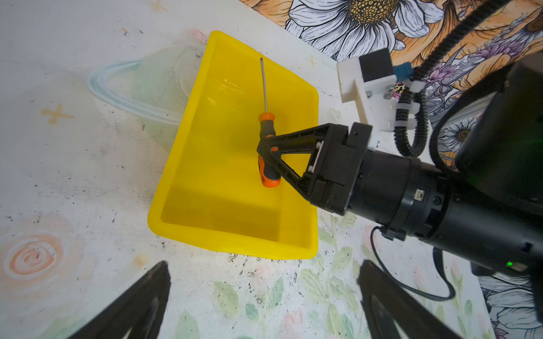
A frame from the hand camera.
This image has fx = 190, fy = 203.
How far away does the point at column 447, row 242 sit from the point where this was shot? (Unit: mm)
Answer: 139 mm
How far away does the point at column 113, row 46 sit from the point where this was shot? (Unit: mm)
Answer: 247 mm
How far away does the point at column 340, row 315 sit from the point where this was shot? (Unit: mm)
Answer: 308 mm
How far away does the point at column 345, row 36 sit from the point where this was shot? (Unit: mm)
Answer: 488 mm
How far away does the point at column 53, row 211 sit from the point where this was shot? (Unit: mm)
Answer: 179 mm
